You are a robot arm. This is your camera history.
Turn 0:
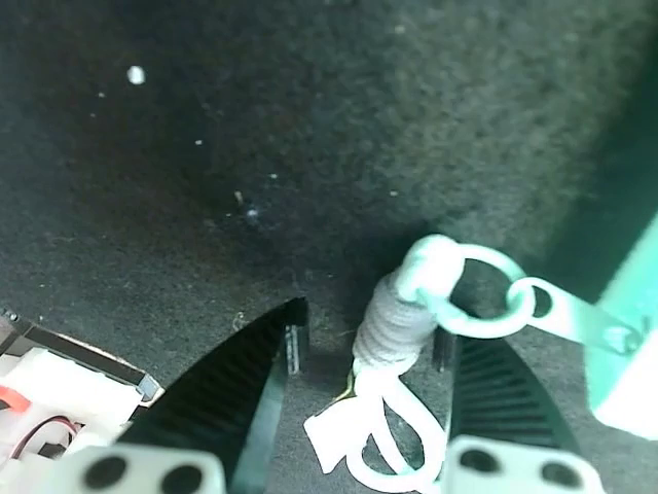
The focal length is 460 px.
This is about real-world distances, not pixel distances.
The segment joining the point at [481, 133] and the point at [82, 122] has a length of four inches.
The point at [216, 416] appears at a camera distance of three inches.
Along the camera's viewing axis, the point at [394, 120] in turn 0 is four inches out.
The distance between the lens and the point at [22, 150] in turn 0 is five inches.
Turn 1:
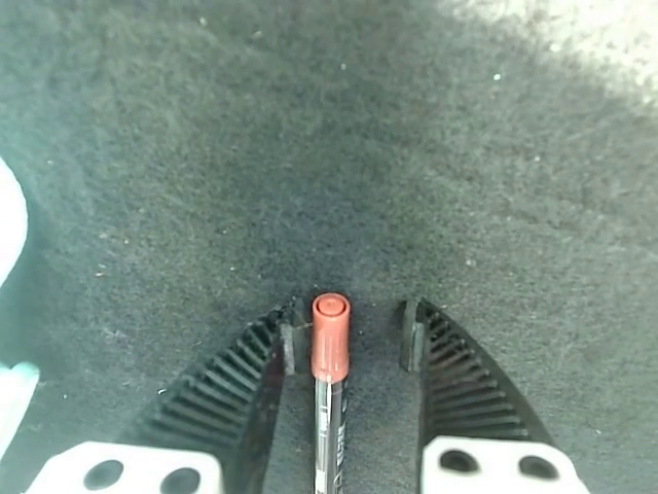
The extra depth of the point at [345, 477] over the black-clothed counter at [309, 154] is three inches.
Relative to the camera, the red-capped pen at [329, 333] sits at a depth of five inches.
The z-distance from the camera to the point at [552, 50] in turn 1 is four inches.
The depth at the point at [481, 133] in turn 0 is four inches.
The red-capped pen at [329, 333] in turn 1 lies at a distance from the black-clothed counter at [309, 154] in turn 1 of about two inches.
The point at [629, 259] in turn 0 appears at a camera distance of four inches.
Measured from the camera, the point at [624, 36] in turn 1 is four inches away.
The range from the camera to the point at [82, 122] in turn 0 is five inches.
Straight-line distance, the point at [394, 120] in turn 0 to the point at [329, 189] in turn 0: one inch.
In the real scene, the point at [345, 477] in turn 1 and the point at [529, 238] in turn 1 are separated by five inches, point to point.
